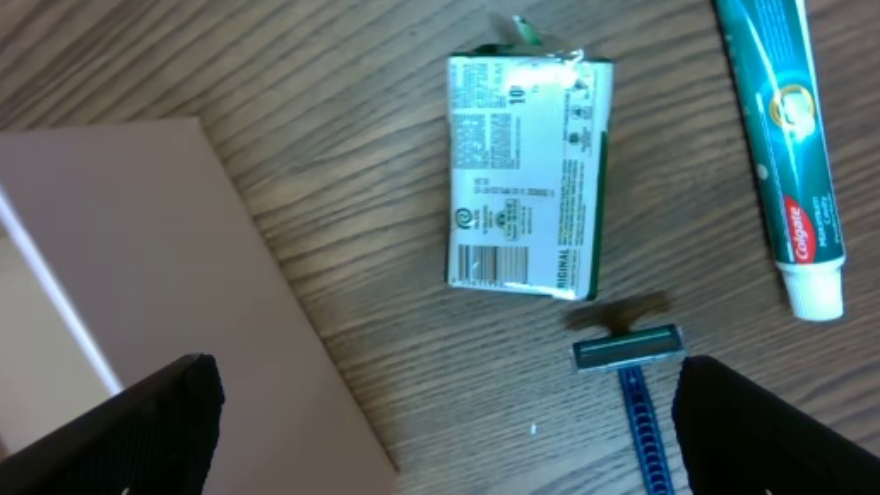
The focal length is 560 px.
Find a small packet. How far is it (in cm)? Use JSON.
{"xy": [529, 89], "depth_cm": 19.0}
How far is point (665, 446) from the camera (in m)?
0.232
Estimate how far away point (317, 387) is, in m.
0.226
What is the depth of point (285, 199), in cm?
24.0
